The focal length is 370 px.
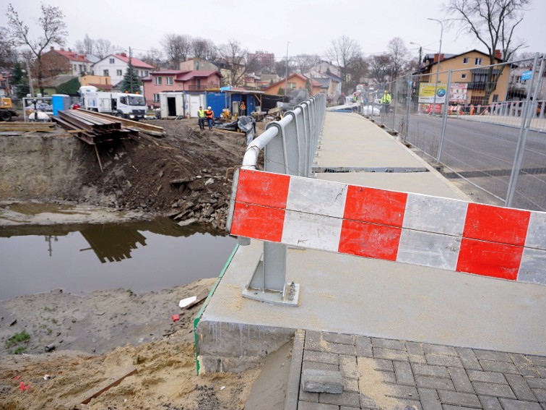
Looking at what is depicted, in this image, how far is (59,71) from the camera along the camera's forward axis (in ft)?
207

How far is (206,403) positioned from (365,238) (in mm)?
1741

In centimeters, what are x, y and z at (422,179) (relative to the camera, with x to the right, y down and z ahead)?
(316, -54, 781)

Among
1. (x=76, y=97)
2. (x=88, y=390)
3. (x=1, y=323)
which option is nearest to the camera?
(x=88, y=390)

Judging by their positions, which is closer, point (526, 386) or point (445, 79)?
point (526, 386)

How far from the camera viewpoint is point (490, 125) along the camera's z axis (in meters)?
7.69

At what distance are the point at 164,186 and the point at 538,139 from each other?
1264 cm

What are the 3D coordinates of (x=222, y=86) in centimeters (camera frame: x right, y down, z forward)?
(-842, -1965, 6169)

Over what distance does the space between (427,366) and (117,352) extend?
430 cm

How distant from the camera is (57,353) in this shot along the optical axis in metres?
6.04

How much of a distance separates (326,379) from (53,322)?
6.52 meters

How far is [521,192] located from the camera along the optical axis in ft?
20.1

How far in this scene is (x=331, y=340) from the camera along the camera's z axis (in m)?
2.91

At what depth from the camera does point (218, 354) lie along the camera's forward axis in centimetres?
315

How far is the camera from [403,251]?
8.34 ft

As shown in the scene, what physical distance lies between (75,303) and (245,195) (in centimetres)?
689

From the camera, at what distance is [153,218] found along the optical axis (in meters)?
13.7

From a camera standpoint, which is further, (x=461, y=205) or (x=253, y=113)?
(x=253, y=113)

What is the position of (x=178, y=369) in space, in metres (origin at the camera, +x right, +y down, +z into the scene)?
(-0.95, 1.64, 3.72)

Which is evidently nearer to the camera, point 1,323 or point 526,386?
point 526,386

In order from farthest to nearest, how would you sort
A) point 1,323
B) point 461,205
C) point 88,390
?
point 1,323 > point 88,390 > point 461,205

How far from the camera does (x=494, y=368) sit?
265 centimetres

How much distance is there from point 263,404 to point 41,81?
6320 centimetres
